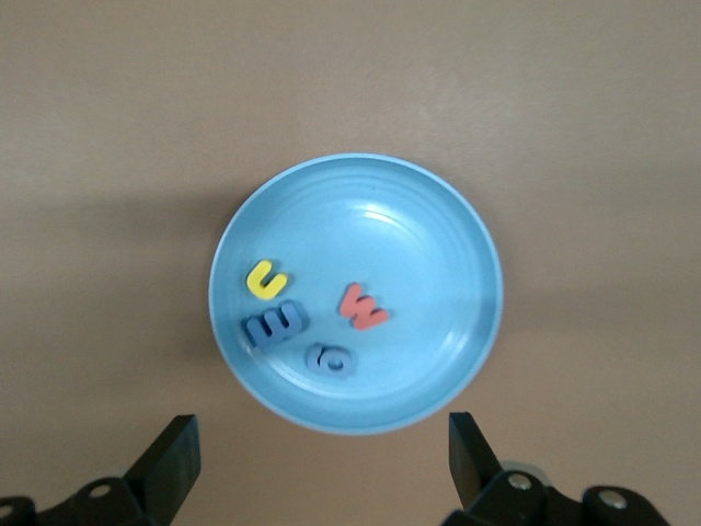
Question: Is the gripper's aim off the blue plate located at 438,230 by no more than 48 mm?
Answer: no

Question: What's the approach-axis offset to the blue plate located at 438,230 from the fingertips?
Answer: 13.5 cm

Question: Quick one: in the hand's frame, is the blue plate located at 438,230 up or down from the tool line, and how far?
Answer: up by 6.8 cm

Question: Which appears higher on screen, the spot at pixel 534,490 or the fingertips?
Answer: the fingertips

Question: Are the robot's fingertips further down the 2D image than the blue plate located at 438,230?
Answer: yes

